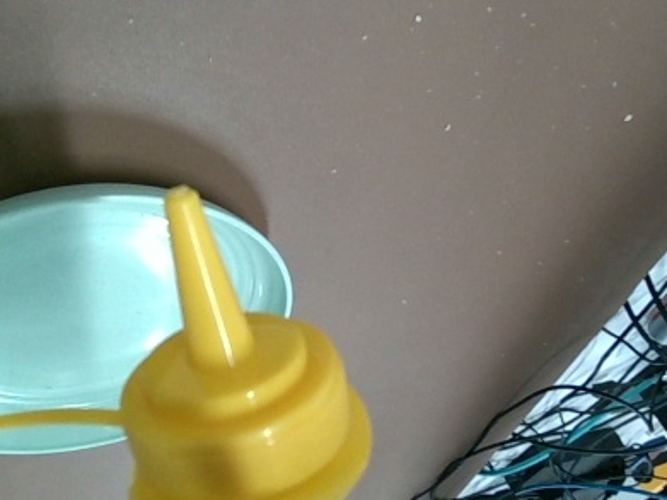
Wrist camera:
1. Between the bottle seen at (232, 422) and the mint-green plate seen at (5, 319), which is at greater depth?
The mint-green plate
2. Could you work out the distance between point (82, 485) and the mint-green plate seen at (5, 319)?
21.7 cm
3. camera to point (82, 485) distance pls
47.3 cm
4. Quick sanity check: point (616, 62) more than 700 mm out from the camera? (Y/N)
N
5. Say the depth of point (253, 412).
10.6 cm
